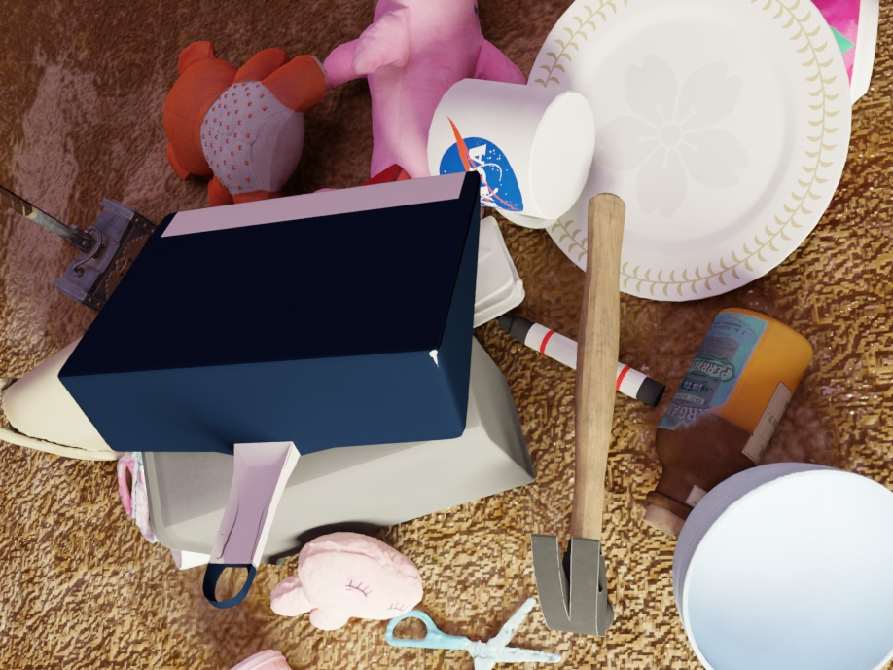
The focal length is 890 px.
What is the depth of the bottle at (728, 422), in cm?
60.7
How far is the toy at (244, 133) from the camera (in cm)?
79.8
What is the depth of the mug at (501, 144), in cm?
67.6
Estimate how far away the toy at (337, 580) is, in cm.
65.5
